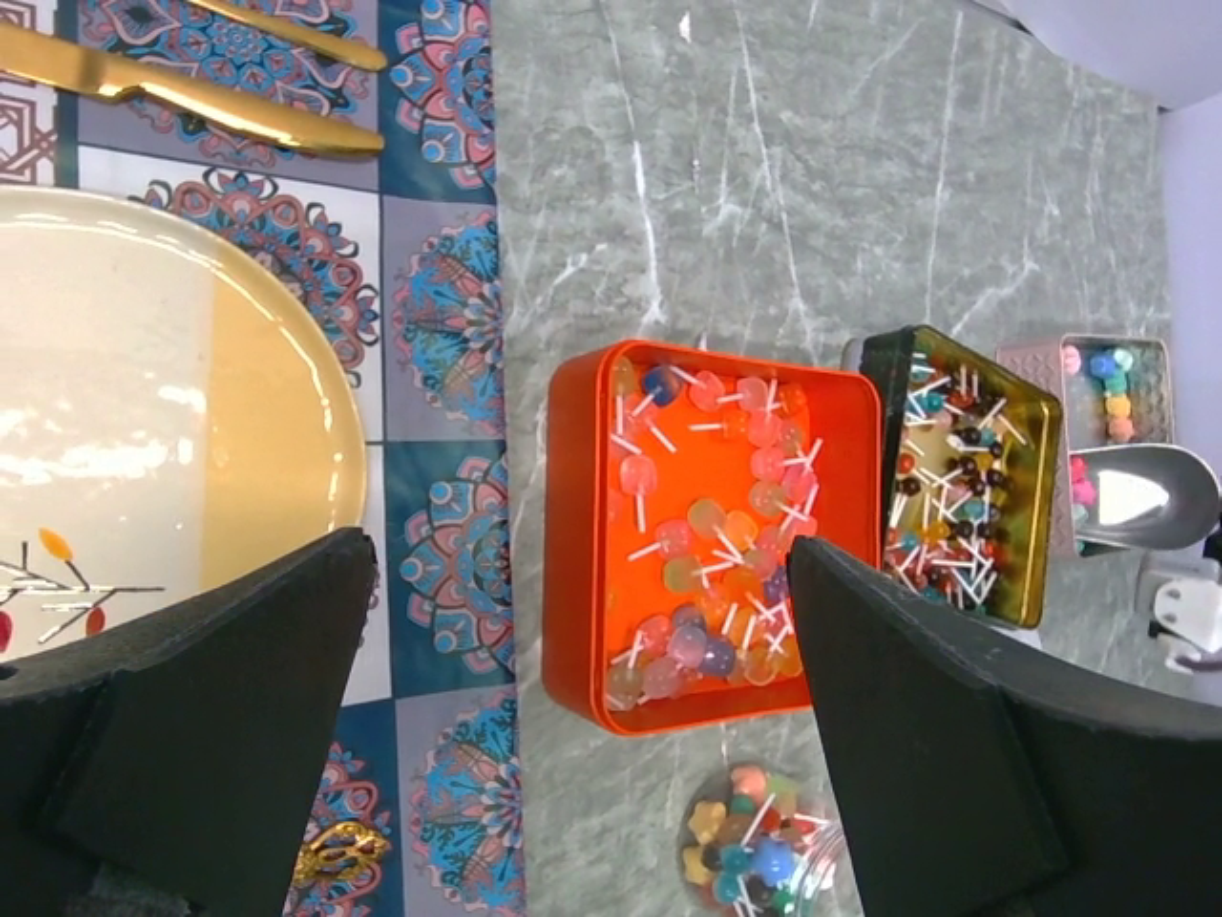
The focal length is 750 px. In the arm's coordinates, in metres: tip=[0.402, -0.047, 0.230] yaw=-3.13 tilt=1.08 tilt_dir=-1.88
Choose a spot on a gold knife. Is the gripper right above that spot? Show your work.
Gold knife: at (172, 88)
Going straight down, the gripper lands at: (354, 547)
Error right in the image ≈ -0.083 m
Error up in the image ≈ 0.184 m
Image right, in the arm's axes = (cos(yaw), sin(yaw)) = (cos(-3.13), sin(-3.13)) = (-1.000, -0.012)
Image up, in the arm's axes = (-sin(yaw), cos(yaw)) = (0.012, -1.000)
Move = error right * image right + error up * image up = -0.083 * (-1.000, -0.012) + 0.184 * (0.012, -1.000) = (0.085, -0.183) m
Goal = tip + move = (0.402, -0.047) + (0.085, -0.183) = (0.487, -0.230) m
Distance to move = sqrt(0.085^2 + (-0.183)^2) = 0.202 m
Lined up (within 0.02 m)? 0.202 >= 0.02, so no
